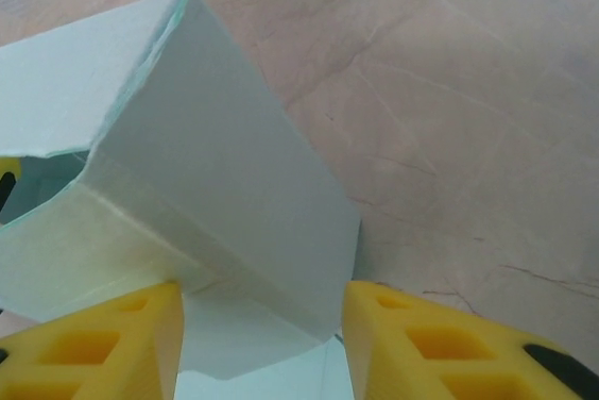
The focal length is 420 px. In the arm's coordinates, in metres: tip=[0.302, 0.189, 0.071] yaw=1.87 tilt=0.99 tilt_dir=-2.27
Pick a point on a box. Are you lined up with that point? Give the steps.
Box: pixel (206, 166)
Spot straight below the gripper: (273, 303)
Error right in the picture ~ 0.004 m
Error up in the picture ~ 0.027 m
Picture right, in the arm's axes = (cos(yaw), sin(yaw)) = (cos(1.87), sin(1.87)) = (-0.295, 0.956)
Picture up, in the arm's axes = (-sin(yaw), cos(yaw)) = (-0.956, -0.295)
Move = error right * picture right + error up * picture up = 0.004 * (-0.295, 0.956) + 0.027 * (-0.956, -0.295) = (-0.027, -0.004) m
Goal = tip + move = (0.302, 0.189) + (-0.027, -0.004) = (0.275, 0.185) m
Distance to move = sqrt((-0.027)**2 + (-0.004)**2) = 0.027 m
Lined up (within 0.02 m)? 0.027 >= 0.02, so no
